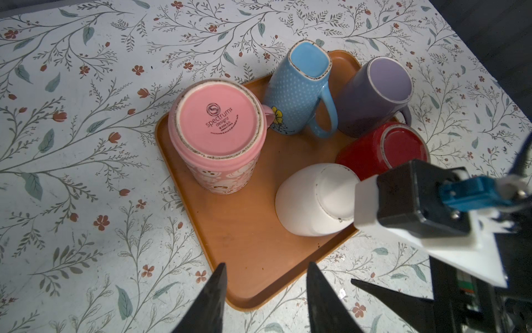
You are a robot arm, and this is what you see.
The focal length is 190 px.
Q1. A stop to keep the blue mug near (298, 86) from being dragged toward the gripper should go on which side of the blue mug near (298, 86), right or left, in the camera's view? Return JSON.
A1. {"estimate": "left"}

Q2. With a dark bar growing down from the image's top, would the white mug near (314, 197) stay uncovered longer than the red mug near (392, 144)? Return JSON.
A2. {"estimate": "yes"}

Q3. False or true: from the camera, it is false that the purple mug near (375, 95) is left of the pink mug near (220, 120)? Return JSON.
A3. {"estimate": "true"}

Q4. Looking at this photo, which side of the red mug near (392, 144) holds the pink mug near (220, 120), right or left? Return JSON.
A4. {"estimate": "left"}

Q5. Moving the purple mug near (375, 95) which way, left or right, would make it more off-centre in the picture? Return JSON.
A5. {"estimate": "right"}

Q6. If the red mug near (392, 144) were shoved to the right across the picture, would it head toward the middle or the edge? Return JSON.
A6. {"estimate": "the edge"}

